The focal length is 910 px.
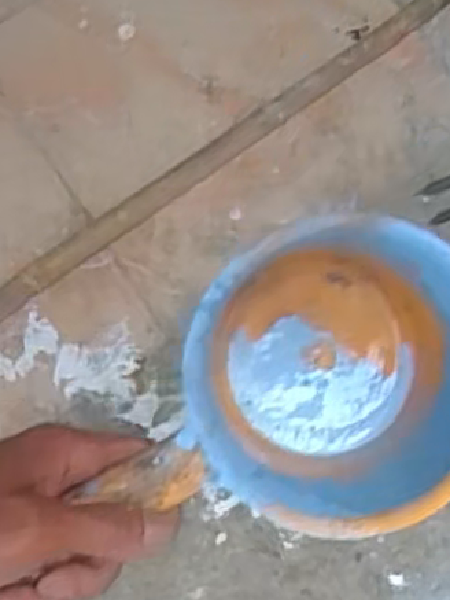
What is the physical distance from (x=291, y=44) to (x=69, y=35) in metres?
0.240

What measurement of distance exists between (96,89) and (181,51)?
0.327 ft

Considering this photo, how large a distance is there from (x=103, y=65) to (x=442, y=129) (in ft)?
1.209

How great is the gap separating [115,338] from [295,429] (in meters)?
0.430

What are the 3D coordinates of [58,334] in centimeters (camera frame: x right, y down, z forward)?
(-16.2, 3.5, 92.2)

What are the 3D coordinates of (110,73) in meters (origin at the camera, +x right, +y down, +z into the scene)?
(-0.119, -0.240, 1.004)

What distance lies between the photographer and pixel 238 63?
3.232ft

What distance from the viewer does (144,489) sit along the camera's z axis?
0.383m

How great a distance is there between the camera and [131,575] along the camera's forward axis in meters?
0.847

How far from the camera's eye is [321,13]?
986mm

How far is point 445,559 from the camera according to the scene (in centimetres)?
82.1

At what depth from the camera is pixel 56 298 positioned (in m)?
0.926

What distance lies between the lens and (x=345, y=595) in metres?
0.823

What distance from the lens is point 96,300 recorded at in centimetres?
92.6

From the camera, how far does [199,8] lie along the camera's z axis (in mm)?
1018

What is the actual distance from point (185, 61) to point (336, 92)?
16.9cm

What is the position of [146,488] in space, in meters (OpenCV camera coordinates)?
(-0.032, 0.079, 0.383)
